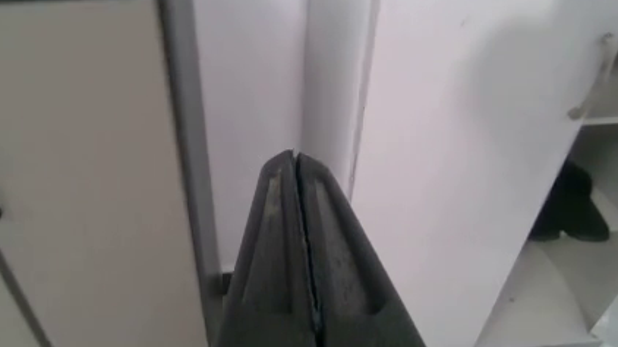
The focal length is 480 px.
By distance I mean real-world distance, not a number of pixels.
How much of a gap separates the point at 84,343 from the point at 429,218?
513 millimetres

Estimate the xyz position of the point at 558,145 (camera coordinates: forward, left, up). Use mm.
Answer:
(568, -277, 31)

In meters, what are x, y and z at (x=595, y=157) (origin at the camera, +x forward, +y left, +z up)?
(0.859, -0.478, 0.026)

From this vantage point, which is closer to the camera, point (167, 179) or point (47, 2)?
point (47, 2)

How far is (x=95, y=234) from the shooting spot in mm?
536

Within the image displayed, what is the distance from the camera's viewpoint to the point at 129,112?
449 mm

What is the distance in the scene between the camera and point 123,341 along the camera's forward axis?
66.9 centimetres

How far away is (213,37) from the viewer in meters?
0.694

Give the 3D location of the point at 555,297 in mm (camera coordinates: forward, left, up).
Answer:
(915, -447, -228)

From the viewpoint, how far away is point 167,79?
0.439 metres

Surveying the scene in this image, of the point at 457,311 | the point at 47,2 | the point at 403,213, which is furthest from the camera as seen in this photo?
the point at 457,311

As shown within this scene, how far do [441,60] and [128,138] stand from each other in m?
0.316

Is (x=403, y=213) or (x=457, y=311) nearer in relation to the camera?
(x=403, y=213)

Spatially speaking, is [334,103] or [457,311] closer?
[334,103]

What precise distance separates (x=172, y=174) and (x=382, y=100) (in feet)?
0.762

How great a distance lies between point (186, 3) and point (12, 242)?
0.342m

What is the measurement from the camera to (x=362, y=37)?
44.8cm

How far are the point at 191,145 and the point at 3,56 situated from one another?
19.4cm

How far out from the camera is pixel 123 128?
1.504ft

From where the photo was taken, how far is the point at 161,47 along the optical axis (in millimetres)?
419

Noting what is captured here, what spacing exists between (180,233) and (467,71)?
358mm

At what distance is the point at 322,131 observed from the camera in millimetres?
637

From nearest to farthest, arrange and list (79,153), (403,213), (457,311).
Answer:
(79,153) < (403,213) < (457,311)
